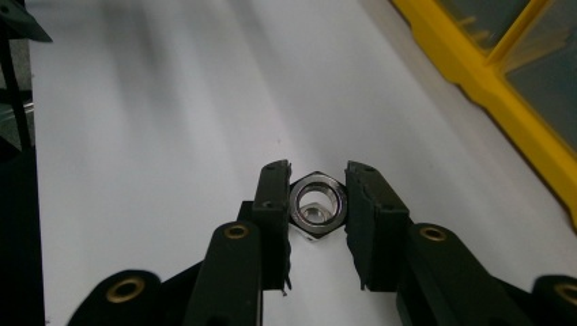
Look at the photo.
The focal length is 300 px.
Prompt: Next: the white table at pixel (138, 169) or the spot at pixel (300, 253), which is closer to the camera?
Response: The spot at pixel (300, 253)

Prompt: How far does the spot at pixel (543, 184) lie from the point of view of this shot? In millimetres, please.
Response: 188 mm

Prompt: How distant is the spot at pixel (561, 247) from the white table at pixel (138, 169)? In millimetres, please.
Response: 274 mm

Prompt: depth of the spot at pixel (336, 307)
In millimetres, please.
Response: 168 mm

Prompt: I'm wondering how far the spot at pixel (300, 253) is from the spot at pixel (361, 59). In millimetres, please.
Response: 159 mm

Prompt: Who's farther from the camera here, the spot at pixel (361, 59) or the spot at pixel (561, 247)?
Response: The spot at pixel (361, 59)

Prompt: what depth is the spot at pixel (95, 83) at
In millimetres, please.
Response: 245 mm

